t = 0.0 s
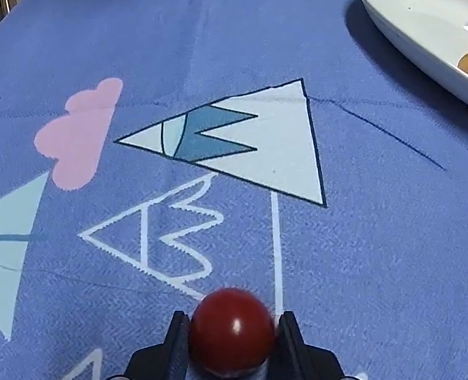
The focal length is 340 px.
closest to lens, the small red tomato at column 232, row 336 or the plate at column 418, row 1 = small red tomato
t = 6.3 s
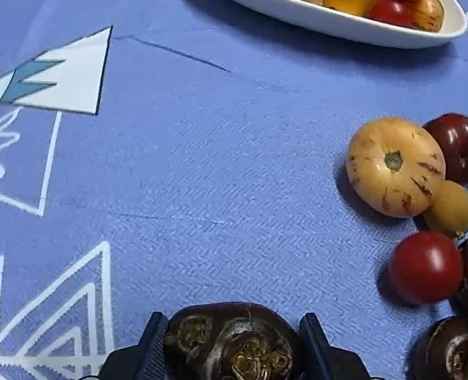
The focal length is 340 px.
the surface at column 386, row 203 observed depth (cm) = 13.8
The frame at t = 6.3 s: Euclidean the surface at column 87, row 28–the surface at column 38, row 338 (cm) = 21.2
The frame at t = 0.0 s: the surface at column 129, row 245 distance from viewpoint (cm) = 14.6
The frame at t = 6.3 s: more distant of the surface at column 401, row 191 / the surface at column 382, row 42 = surface at column 382, row 42
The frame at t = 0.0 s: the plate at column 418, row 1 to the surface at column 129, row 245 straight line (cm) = 35.0
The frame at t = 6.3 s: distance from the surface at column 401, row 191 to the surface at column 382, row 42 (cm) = 12.3
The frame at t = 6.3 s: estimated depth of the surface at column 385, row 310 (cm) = 13.0
